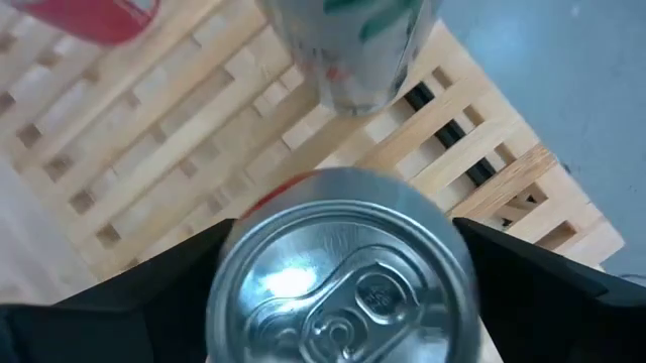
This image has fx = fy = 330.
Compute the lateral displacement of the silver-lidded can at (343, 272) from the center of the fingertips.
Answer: Left by 0.6 centimetres
